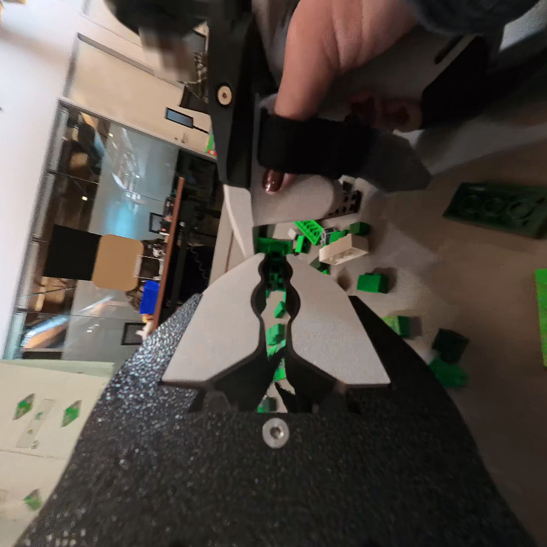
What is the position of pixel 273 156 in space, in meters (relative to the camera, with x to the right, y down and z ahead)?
(0.000, -0.053, 0.104)

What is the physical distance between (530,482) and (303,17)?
0.171m

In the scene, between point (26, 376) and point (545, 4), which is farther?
point (26, 376)

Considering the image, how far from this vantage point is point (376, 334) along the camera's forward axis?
78mm

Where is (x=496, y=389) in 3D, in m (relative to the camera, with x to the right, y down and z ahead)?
(0.083, 0.043, 0.086)

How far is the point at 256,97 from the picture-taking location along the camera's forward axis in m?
0.100

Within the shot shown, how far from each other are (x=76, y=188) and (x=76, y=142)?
633mm

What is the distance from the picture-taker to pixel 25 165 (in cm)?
287.9

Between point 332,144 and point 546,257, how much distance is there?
0.290 ft

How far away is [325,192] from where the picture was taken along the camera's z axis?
0.390 feet

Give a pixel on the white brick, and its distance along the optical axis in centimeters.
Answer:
(345,250), 15.1 centimeters

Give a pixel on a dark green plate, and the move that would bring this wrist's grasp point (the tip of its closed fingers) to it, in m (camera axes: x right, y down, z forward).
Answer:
(500, 208), offset (0.087, -0.016, -0.056)

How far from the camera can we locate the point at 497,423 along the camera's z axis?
3.31 inches

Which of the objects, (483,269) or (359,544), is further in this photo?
(483,269)

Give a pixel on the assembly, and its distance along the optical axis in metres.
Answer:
(273, 246), 0.133 metres

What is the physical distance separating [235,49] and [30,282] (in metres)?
4.333

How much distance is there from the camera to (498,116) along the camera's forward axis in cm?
10.1

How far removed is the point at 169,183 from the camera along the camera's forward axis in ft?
11.965

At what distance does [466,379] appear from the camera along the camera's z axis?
0.094 meters

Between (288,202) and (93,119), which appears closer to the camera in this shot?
(288,202)
